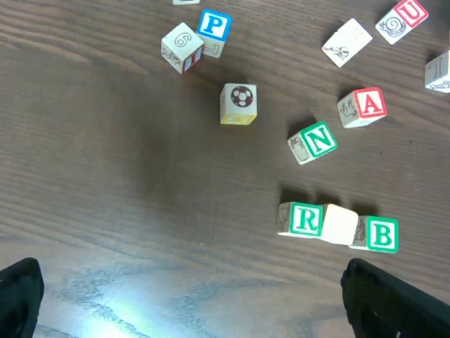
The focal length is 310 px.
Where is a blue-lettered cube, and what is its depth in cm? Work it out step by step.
Position in the image: (216, 22)
Edges: (198, 29), (226, 37)
Apparent span = sqrt((226 - 198)^2 + (37 - 29)^2) = 29 px
True span ≈ 2.8 cm
Depth = focal length * true span / apparent span = 310 * 2.8 / 29 = 29.9 cm
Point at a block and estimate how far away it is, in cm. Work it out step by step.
Position in the image: (351, 38)
Edges: (336, 31), (355, 53)
Apparent span = sqrt((355 - 336)^2 + (53 - 31)^2) = 29 px
True span ≈ 3.0 cm
Depth = focal length * true span / apparent span = 310 * 3.0 / 29 = 32.1 cm
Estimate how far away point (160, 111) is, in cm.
30.6
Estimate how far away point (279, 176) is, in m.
0.304
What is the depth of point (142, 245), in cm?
28.1
